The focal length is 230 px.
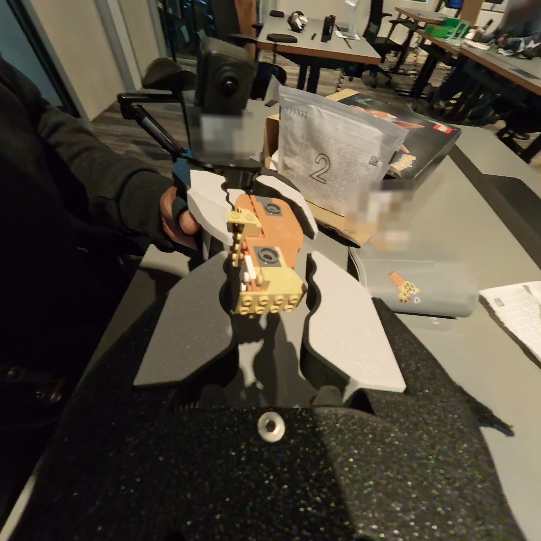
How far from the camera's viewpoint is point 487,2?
12.878 feet

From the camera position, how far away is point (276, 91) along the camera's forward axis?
1429 mm

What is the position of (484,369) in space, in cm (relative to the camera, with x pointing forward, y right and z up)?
(24.1, 22.8, -10.6)

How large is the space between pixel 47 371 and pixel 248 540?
0.24 m

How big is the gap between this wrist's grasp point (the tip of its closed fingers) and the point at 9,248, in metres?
0.20

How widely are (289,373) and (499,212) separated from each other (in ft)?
1.61

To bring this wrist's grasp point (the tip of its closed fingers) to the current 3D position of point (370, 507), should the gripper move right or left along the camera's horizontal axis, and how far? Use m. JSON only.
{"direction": "right", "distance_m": 0.017}

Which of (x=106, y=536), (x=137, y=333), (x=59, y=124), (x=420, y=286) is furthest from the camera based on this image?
(x=59, y=124)

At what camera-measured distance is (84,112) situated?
6.640 ft

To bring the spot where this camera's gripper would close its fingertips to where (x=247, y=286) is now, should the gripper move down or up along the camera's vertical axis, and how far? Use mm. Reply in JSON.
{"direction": "down", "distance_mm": 18}

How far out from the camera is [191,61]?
340.1cm

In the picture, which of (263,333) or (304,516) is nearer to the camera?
(304,516)

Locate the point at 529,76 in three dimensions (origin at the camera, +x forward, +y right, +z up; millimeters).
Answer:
(1635, 1869, 1398)

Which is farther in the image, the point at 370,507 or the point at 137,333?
the point at 137,333

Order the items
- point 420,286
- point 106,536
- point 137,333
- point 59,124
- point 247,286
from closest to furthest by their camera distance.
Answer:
point 106,536 < point 137,333 < point 247,286 < point 420,286 < point 59,124

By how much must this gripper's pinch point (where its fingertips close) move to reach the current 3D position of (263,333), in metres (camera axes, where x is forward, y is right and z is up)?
(0.102, -0.007, -0.078)

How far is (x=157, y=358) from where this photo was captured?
2.66 inches

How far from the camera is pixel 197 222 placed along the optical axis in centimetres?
16.8

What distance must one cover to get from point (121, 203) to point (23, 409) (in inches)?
8.42

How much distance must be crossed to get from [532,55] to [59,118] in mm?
3594

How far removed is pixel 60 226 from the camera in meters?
0.23

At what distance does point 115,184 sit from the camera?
27.7cm

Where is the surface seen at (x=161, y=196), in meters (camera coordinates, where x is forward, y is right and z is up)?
(0.259, -0.125, 0.085)

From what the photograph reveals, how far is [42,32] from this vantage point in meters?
1.59

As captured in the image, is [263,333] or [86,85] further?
[86,85]

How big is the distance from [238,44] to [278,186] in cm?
200.4

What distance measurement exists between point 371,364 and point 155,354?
6.5 cm
